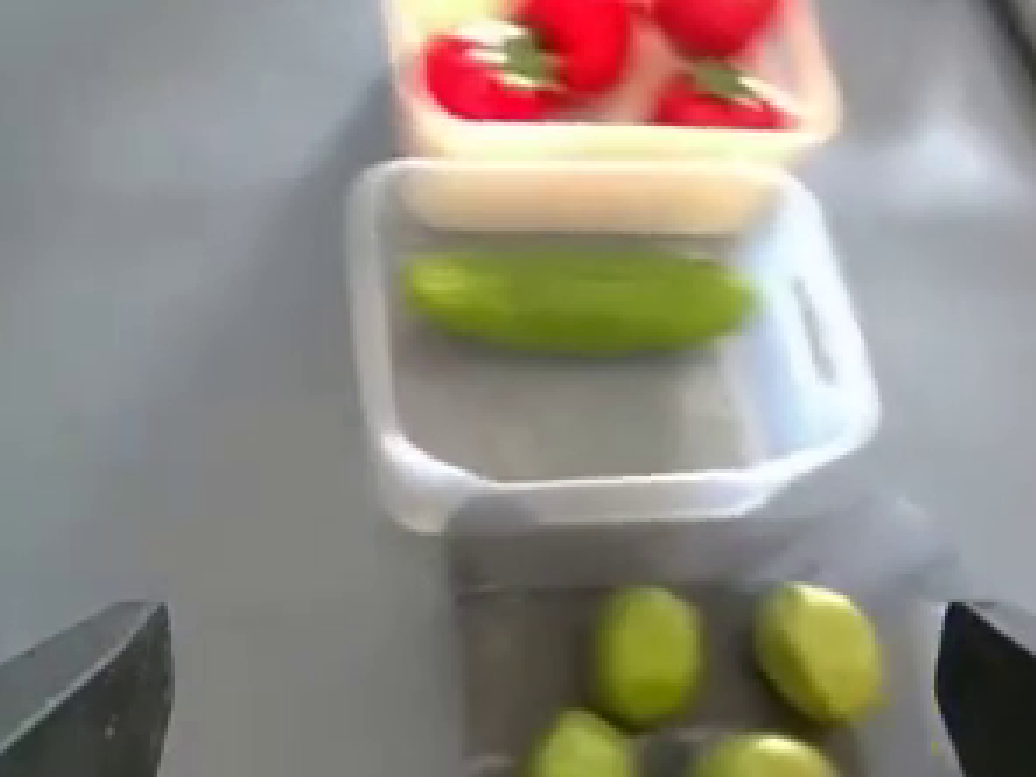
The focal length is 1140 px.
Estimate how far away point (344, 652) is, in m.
0.458
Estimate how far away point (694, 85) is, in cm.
53.5
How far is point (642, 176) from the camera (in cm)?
50.6
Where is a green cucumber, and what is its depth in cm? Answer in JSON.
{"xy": [610, 302], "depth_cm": 50.2}
